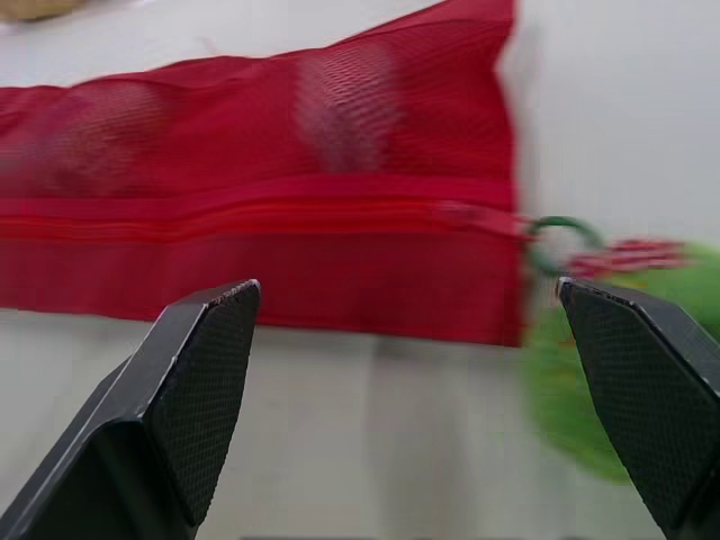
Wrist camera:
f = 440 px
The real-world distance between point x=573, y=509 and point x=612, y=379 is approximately 1.3in.
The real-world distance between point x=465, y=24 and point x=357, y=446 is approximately 6.7in.
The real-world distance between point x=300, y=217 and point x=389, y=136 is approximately 1.7in.
